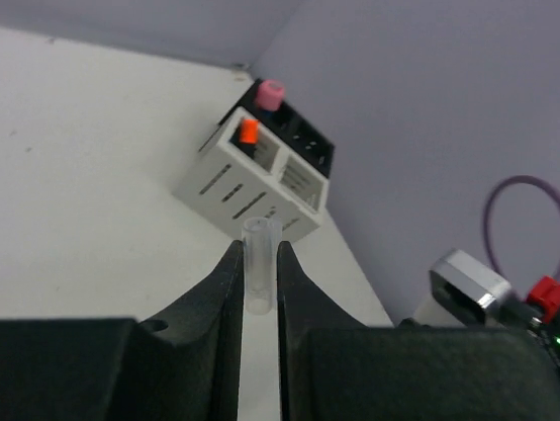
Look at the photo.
Which object, the point at (214,298) or the point at (544,254), has more distance to the camera?
The point at (544,254)
Which object, the point at (343,167) or the point at (491,15), has more distance to the camera?
The point at (343,167)
Which object, the point at (364,168) or the point at (551,306), has more distance to the camera?
The point at (364,168)
The point at (434,190) is how far from the camera?
74.8 cm
Compute the norm of the vector from the point at (343,167) to the point at (214,298).
79.5 cm
Estimate the real-world distance between the point at (551,306) and the point at (491,15).
60.7 cm
